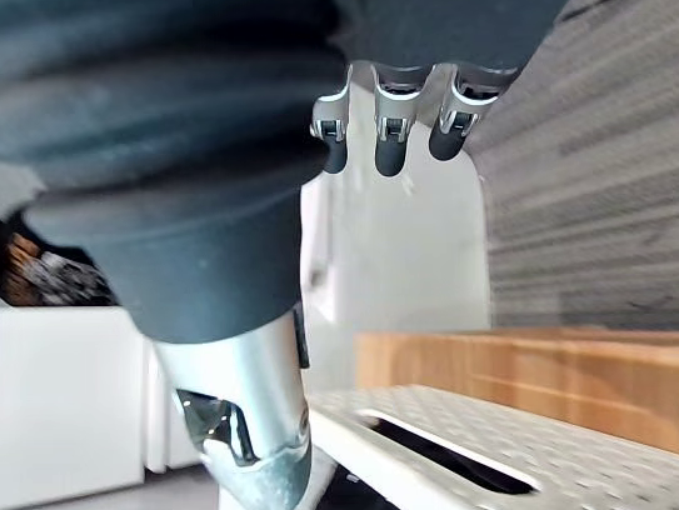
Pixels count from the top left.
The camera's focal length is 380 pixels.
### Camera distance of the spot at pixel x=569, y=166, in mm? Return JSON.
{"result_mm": 708}

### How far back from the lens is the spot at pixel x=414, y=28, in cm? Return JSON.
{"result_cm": 6.7}

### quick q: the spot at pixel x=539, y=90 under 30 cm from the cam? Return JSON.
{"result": false}

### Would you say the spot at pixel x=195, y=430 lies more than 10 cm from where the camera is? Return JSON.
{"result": false}

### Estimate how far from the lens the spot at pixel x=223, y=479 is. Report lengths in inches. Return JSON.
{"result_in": 3.3}

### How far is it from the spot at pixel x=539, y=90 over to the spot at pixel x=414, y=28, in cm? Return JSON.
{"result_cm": 86.0}

